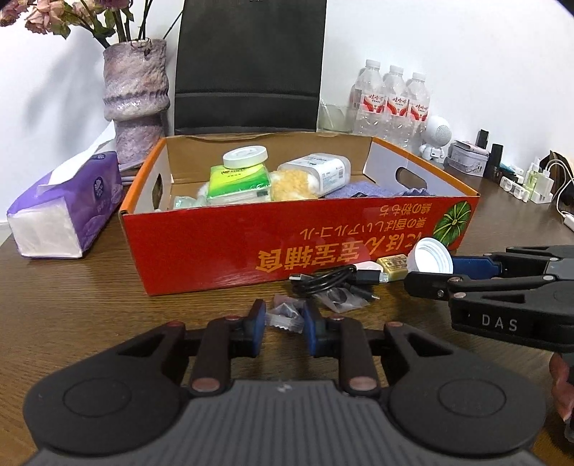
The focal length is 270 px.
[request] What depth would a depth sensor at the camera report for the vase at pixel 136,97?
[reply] 14.2 inches
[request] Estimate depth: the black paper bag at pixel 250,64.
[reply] 14.9 inches
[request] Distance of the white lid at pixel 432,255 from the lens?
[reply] 7.6 inches
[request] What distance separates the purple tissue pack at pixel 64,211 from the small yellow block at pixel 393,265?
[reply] 11.6 inches
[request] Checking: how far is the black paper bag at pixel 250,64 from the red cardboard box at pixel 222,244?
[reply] 14.3 inches
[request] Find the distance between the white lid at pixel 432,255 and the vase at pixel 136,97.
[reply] 19.0 inches
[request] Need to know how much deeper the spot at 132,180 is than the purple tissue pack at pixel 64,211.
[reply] 6.9 inches
